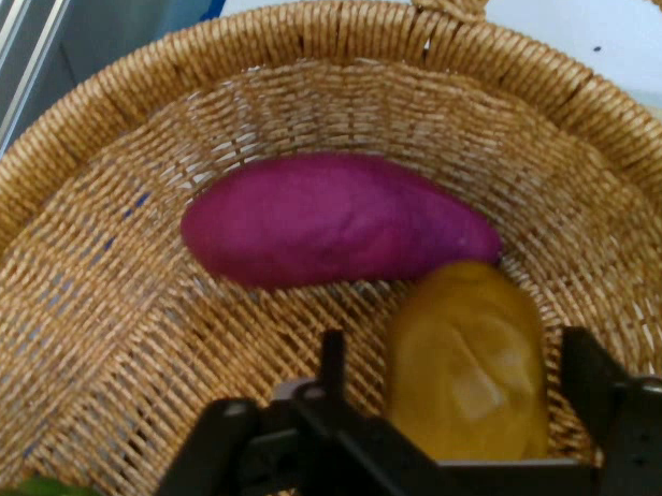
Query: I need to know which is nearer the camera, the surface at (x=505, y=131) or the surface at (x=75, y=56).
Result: the surface at (x=505, y=131)
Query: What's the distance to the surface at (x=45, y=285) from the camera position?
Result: 0.246 meters
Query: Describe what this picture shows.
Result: A black gripper reaches into a round woven basket that holds a long purple vegetable-like object and a rounded yellow-brown one, with a bit of something green at the lower left.
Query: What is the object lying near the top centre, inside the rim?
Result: It is a long purple object with tapered ends that looks like a sweet potato or an eggplant.
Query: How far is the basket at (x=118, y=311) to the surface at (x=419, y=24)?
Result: 0.161 meters
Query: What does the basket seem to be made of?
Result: It seems to be made of woven wicker or a similar twisted fibre.
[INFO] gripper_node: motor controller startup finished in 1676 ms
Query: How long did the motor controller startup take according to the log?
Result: The log says it took 1676 ms.
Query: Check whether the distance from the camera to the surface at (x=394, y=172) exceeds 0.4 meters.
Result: no
